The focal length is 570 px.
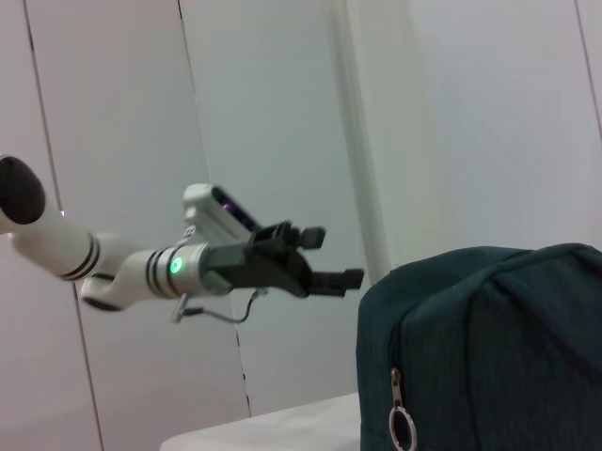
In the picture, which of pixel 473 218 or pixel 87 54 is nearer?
pixel 473 218

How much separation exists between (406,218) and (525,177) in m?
0.383

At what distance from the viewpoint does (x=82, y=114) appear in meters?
1.366

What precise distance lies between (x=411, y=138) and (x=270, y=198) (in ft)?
1.346

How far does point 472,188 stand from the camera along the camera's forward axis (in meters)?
0.925

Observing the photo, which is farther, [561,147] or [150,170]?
[150,170]

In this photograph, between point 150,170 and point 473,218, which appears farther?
point 150,170

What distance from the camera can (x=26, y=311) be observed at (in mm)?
1447

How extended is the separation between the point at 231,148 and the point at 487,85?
683 millimetres

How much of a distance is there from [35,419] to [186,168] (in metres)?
0.748

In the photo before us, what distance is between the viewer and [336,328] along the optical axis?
1380 mm

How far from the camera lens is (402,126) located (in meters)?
1.112

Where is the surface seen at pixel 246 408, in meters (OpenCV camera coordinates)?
(-0.151, 0.453, 1.434)

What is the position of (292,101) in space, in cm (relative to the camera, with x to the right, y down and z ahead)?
(-3.6, -29.6, 134.2)

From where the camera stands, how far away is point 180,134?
53.68 inches

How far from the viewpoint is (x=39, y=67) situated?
136.2cm

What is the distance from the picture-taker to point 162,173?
137.2 centimetres
